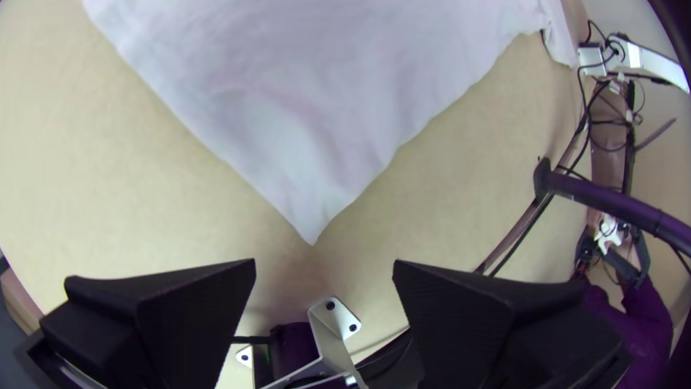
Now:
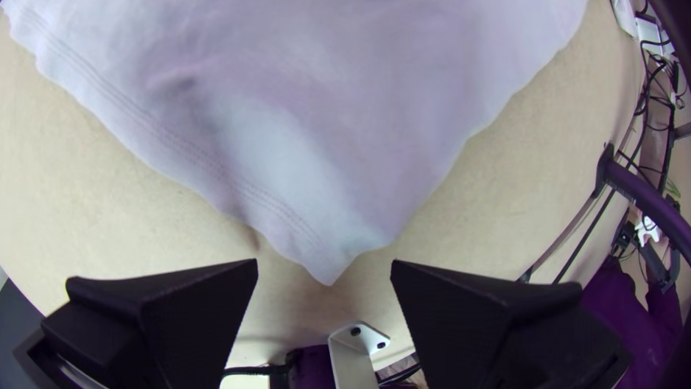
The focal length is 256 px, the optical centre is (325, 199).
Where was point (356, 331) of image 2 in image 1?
[331, 305]
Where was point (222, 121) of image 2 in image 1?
[253, 121]
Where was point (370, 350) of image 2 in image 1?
[343, 332]
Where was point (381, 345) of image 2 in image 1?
[352, 327]
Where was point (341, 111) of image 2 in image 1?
[323, 123]
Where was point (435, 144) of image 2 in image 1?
[381, 147]
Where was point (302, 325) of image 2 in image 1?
[286, 295]
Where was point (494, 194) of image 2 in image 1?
[430, 188]
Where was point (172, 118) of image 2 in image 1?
[221, 115]
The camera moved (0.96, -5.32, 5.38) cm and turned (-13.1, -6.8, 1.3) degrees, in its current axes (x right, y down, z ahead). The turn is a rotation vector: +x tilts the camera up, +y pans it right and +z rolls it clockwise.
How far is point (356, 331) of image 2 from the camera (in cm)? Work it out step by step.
Same point in image 1: (331, 305)
Lens distortion: too large to triangulate
Depth by eye ≈ 16.9 cm
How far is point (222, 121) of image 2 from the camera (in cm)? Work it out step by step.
Same point in image 1: (253, 121)
Lens distortion: too large to triangulate
Depth by eye ≈ 8.9 cm
